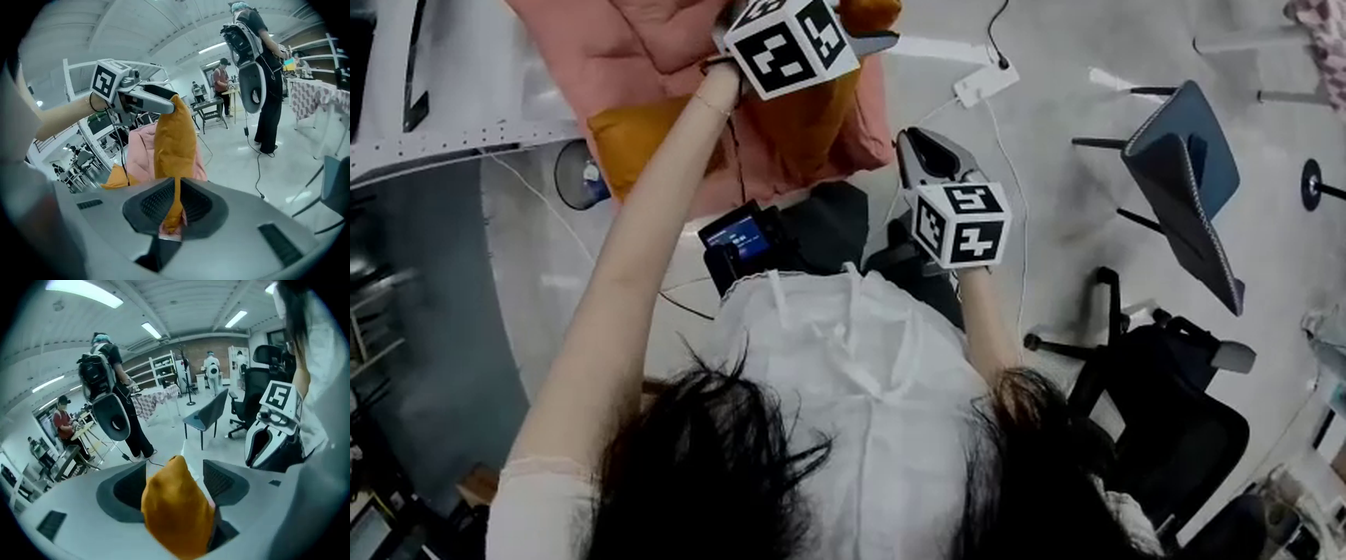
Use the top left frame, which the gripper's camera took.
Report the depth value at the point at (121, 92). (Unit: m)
0.130m
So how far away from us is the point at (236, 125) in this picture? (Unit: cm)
155.4cm
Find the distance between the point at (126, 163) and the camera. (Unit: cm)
62.8cm
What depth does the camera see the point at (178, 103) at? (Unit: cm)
16.9cm
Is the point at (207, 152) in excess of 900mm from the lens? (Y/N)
Y
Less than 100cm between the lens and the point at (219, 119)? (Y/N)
N
